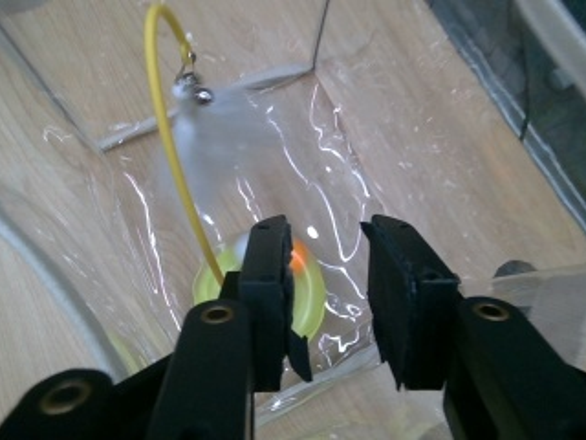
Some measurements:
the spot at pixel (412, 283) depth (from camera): 8 cm
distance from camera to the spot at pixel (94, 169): 31 cm
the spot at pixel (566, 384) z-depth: 5 cm
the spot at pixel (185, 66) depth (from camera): 34 cm
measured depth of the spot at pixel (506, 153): 36 cm
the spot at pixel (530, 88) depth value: 118 cm
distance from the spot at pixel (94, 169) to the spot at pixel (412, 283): 30 cm
